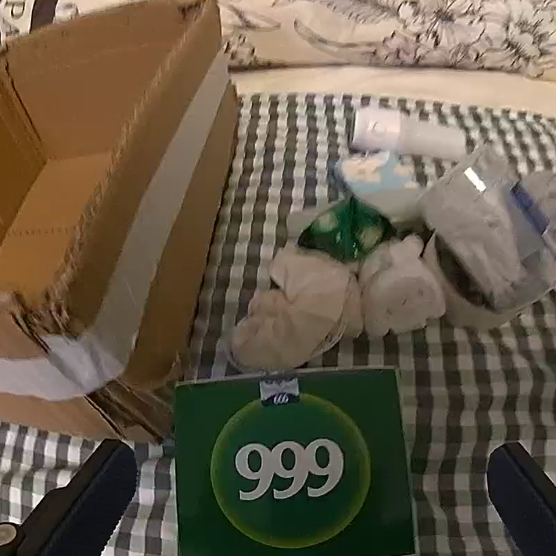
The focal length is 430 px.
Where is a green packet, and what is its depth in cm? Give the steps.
Position in the image: (344, 229)
Opposite edges: (327, 207), (362, 259)
Apparent span = sqrt((362 - 327)**2 + (259 - 207)**2) = 63 px
Physical span ~ 3.8 cm
Depth = focal length * physical span / apparent span = 430 * 3.8 / 63 = 25.9 cm
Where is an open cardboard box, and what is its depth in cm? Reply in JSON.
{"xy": [35, 193], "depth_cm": 33.8}
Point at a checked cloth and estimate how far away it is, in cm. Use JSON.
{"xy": [466, 541], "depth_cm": 20.1}
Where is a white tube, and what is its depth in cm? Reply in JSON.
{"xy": [406, 129], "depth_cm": 32.6}
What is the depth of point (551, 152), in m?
0.344
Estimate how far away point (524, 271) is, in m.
0.221
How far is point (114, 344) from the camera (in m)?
0.146
